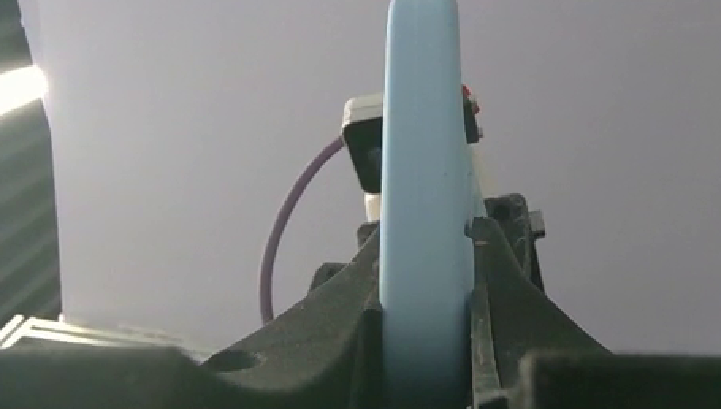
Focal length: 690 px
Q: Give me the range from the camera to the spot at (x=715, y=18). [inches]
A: 24.6 in
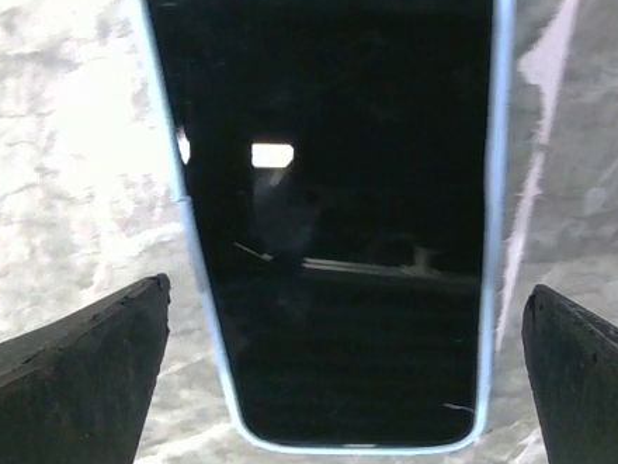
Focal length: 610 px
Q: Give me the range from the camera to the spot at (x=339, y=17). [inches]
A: 5.0 in
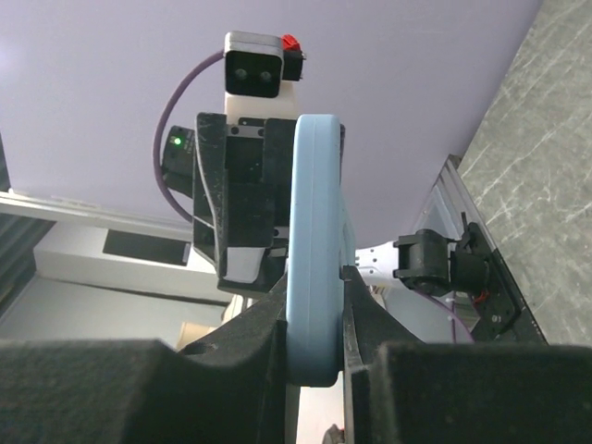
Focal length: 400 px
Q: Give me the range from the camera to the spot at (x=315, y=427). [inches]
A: 101.4 in
